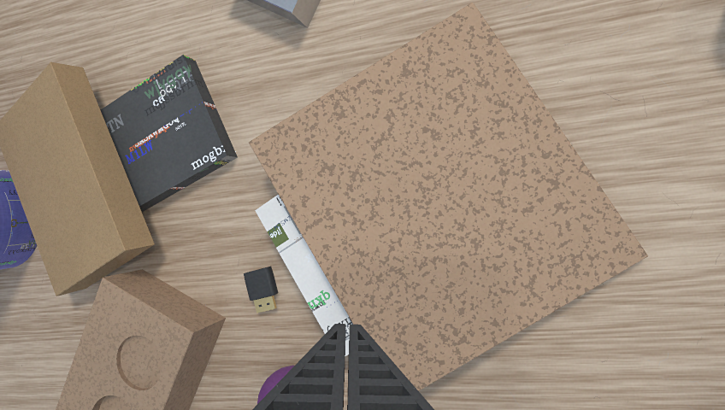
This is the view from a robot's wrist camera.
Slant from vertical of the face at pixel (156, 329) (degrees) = 90
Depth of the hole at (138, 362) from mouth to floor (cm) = 0.3
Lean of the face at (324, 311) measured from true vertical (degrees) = 90
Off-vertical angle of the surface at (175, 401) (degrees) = 0
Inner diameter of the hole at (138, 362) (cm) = 3.6
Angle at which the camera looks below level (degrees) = 74
